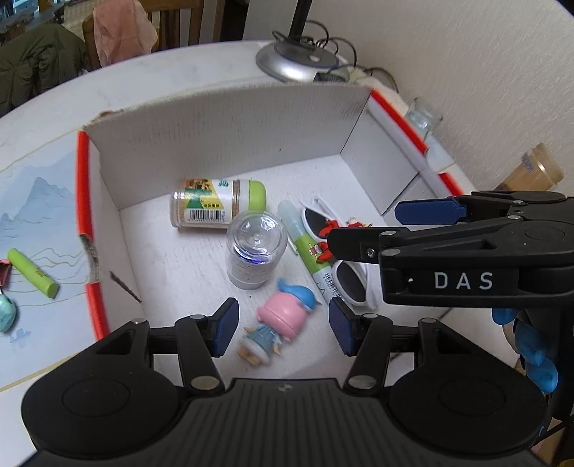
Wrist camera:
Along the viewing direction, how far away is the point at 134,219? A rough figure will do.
~24 centimeters
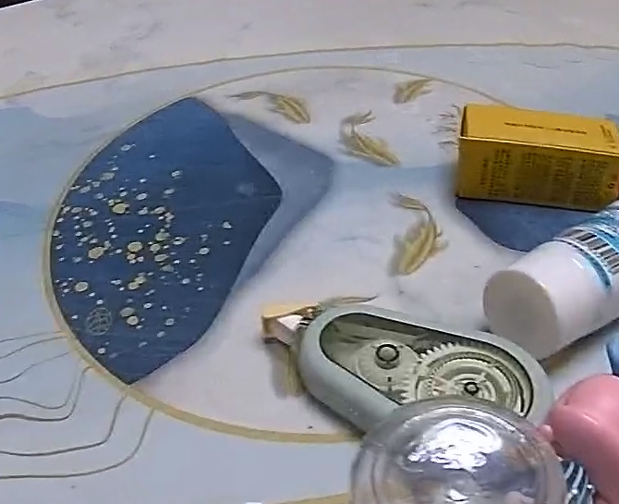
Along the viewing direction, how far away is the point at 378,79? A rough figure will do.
~39 centimeters
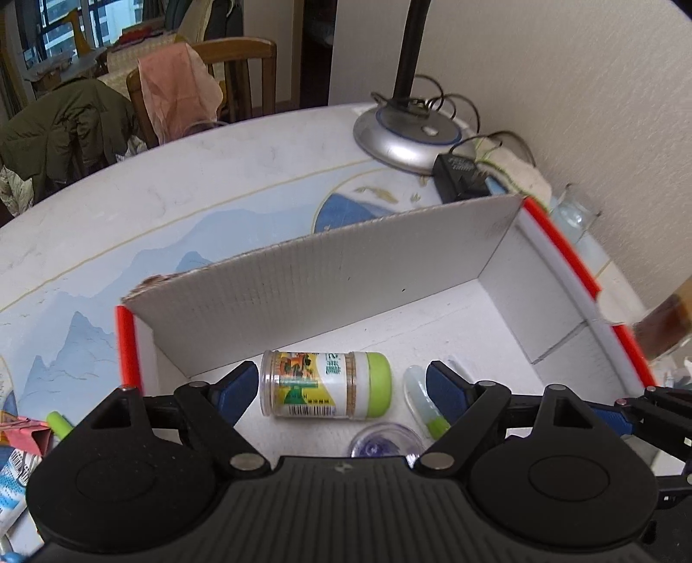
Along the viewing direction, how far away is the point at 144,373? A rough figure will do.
~13 centimeters
